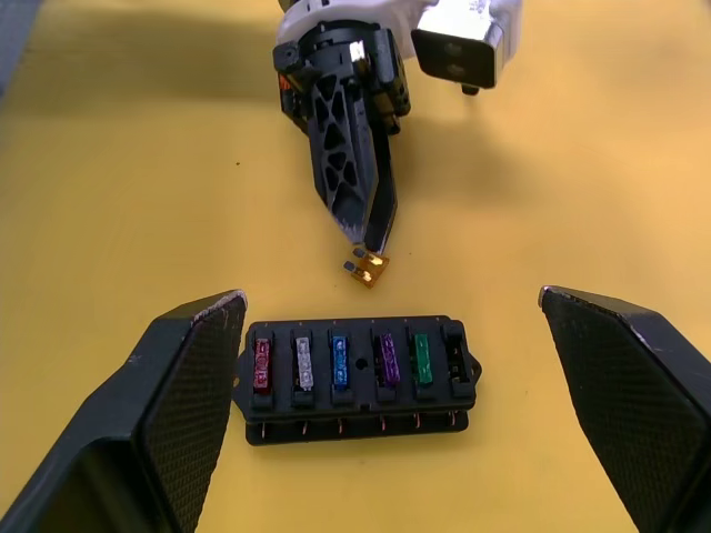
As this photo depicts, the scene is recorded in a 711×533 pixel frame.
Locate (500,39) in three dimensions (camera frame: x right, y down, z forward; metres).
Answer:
(0.064, -0.099, 0.189)

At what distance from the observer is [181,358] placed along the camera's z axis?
67 millimetres

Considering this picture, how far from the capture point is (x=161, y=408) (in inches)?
2.39

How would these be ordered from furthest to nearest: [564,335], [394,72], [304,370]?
[394,72] → [304,370] → [564,335]

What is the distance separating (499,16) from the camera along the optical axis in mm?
188

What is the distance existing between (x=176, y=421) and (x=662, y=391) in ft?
0.239

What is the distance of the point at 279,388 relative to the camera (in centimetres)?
16.5

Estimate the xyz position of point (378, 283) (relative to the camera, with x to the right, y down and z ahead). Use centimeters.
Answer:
(1.2, 1.0, 21.3)

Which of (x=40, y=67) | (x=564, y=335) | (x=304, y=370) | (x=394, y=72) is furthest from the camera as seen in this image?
(x=40, y=67)

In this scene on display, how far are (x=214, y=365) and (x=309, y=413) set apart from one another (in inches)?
3.42

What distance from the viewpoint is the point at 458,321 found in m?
0.179

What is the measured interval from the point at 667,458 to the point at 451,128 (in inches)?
8.91

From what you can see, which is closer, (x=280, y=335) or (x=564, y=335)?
(x=564, y=335)

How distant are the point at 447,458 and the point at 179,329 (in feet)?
0.479

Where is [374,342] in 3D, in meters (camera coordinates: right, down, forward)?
(0.008, 0.031, 0.173)

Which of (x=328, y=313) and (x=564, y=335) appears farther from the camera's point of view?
(x=328, y=313)

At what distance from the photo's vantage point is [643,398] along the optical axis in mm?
68

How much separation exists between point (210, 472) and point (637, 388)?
2.96 inches

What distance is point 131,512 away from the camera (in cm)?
6.0

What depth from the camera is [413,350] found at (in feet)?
0.563

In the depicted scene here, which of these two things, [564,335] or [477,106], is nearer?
[564,335]

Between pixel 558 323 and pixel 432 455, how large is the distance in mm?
107

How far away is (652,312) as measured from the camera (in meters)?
0.076
